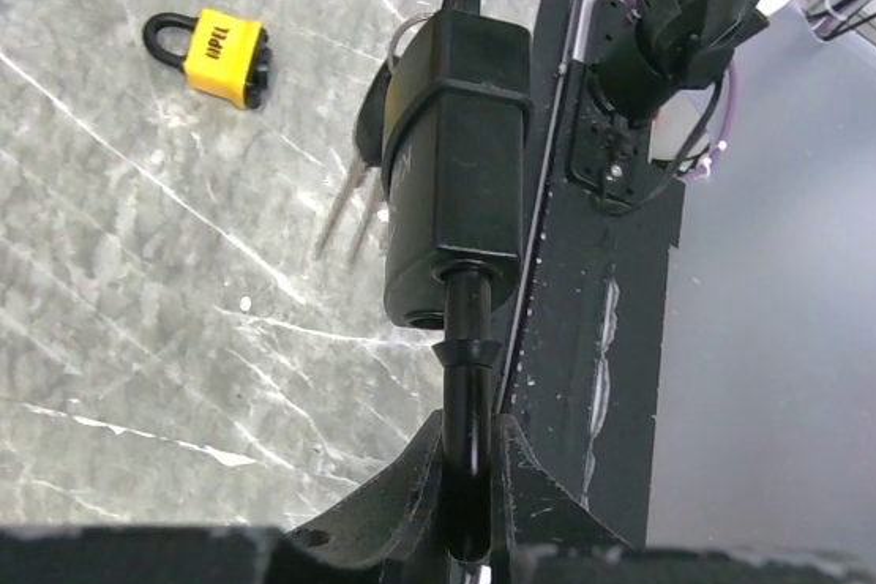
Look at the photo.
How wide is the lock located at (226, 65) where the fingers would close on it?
approximately 4.7 cm
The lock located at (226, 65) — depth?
approximately 35.4 cm
